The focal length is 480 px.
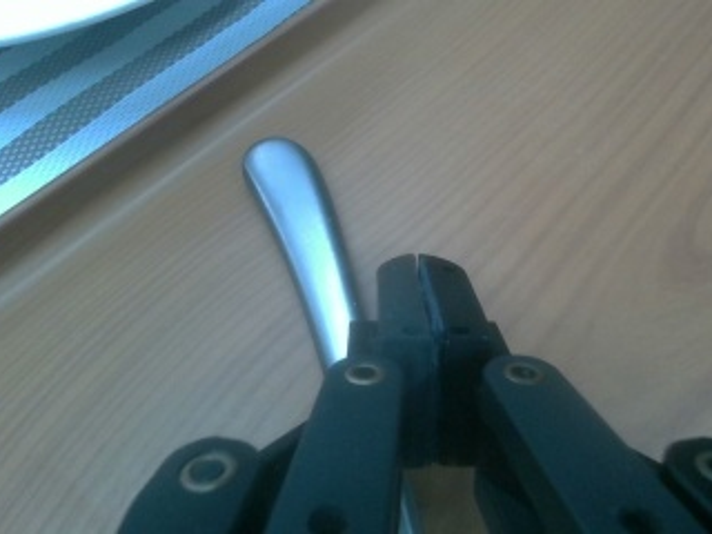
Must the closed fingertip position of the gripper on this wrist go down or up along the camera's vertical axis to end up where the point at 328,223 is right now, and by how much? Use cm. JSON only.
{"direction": "up", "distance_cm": 1.8}

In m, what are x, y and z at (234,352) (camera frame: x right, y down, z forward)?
(-0.028, 0.020, 0.113)

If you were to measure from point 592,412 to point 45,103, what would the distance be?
0.17 metres

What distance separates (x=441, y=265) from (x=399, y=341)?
0.074 ft

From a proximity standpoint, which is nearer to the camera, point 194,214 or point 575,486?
point 575,486

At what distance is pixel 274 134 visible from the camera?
0.14m

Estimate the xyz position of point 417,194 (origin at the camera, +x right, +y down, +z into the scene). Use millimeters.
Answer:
(16, -19, 127)

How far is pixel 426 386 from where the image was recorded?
0.252 feet

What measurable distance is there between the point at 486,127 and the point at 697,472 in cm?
10.3

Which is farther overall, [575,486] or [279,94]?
[279,94]

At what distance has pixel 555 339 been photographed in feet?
0.36

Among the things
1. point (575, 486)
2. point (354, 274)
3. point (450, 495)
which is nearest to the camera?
point (575, 486)

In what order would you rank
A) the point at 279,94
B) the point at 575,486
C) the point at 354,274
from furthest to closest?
the point at 279,94
the point at 354,274
the point at 575,486

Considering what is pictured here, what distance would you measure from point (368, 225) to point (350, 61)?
0.06 metres

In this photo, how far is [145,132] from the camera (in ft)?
0.42

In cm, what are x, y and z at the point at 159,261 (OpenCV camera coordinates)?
(-4.9, -0.1, 12.2)

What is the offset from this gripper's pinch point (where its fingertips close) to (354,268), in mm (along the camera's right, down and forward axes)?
(-13, -7, 6)

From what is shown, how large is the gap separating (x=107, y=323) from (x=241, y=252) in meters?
0.04

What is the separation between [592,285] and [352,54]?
9.6 cm

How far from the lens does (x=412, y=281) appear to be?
91 millimetres

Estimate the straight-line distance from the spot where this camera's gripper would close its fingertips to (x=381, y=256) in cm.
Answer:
1.4

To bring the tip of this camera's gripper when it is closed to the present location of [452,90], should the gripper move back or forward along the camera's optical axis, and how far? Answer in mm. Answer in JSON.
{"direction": "forward", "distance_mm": 27}

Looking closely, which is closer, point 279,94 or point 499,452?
point 499,452

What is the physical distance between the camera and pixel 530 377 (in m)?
0.07

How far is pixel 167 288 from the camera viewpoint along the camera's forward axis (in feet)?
0.39

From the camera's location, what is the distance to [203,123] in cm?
13.4

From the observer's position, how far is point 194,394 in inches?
4.30
